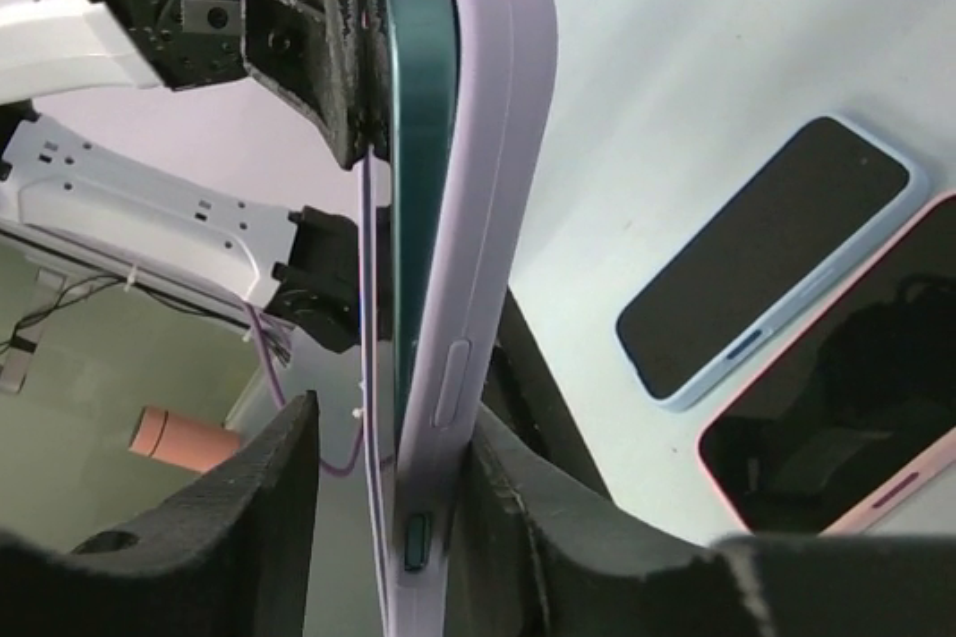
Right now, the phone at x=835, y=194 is 26 cm from the gripper tips.
